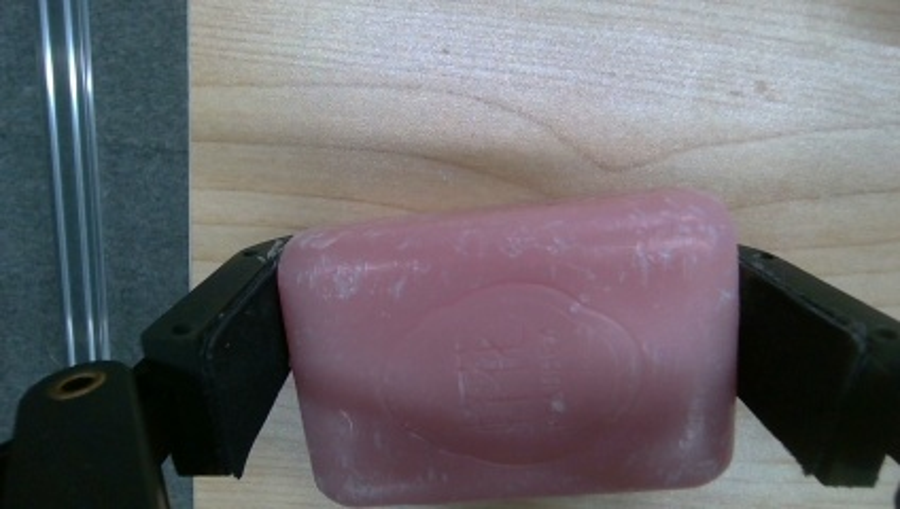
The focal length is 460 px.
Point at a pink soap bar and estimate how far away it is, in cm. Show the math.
Position in the image: (514, 334)
Edges: (293, 364), (735, 335)
Size in the image = √((735 − 293)² + (364 − 335)²) = 443 px
Real size ≈ 7.4 cm
Distance from the camera = focal length × real size / size in the image = 460 × 7.4 / 443 = 7.7 cm
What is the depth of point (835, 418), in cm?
6.5
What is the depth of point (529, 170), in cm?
9.7
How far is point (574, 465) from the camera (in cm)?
7.7
